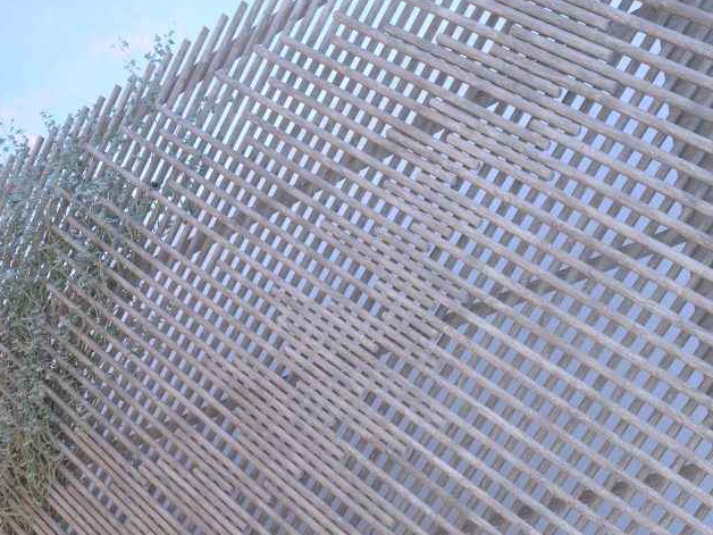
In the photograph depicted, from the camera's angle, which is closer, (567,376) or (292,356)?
(567,376)

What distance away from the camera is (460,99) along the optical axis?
12.8ft

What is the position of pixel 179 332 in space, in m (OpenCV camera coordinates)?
(-0.78, 0.27, 4.46)

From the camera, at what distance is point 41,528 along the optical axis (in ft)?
14.7

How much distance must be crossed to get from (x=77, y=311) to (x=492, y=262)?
2.14 meters

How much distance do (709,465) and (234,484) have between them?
1.91 metres

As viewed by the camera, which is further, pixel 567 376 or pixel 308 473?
pixel 308 473

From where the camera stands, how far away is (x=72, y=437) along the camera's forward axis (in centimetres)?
453

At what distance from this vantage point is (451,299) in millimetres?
3616

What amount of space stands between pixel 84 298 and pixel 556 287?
2379mm

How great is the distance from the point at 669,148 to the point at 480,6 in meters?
1.13

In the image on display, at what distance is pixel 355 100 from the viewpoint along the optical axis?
13.8 ft

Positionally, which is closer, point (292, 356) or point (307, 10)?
point (292, 356)

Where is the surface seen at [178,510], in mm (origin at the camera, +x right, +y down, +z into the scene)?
(-1154, 1435, 5997)

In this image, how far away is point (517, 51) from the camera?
3875 millimetres

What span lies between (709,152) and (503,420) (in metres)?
1.01

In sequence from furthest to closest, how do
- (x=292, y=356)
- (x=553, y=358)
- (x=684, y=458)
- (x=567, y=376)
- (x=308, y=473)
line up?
(x=553, y=358)
(x=292, y=356)
(x=308, y=473)
(x=567, y=376)
(x=684, y=458)

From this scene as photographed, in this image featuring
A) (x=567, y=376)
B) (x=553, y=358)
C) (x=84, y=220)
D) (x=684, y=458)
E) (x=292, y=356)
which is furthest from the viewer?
(x=84, y=220)

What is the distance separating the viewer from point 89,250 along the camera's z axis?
16.2 feet

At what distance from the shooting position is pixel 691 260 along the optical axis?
3150 mm

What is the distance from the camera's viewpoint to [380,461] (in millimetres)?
5044

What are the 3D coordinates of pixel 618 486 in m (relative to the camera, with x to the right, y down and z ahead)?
(0.86, 0.66, 3.07)

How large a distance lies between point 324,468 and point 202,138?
167cm
